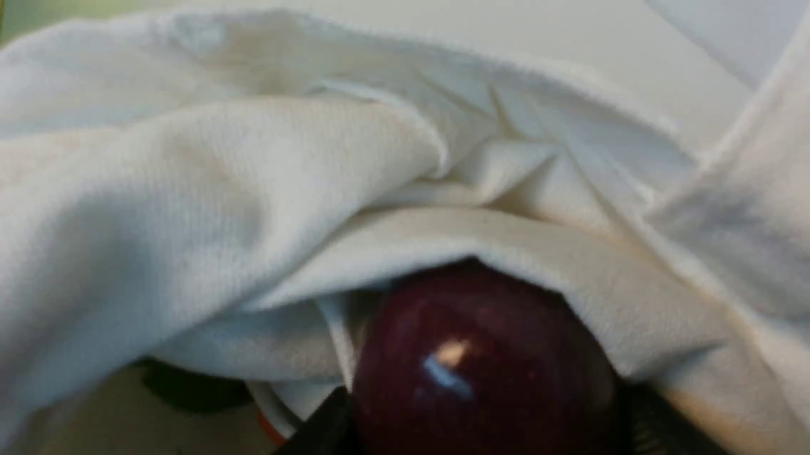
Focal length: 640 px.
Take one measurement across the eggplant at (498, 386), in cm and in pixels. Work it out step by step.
True size ≈ 4.1 cm
Edges: (353, 386), (620, 386)
Size in pixels = 620 - 353 = 267 px
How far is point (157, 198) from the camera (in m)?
0.09
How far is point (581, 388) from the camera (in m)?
0.09
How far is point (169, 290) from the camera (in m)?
0.10
